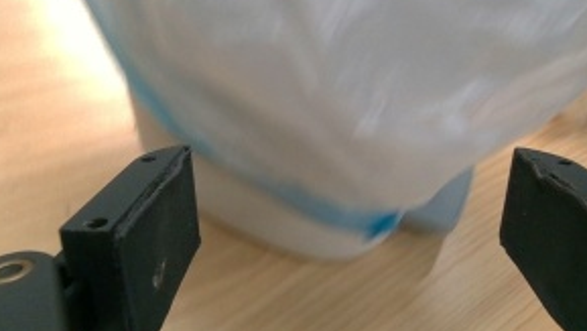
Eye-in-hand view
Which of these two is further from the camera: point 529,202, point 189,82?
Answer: Point 189,82.
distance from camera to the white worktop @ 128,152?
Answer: No white worktop in this image.
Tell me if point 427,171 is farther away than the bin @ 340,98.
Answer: Yes.
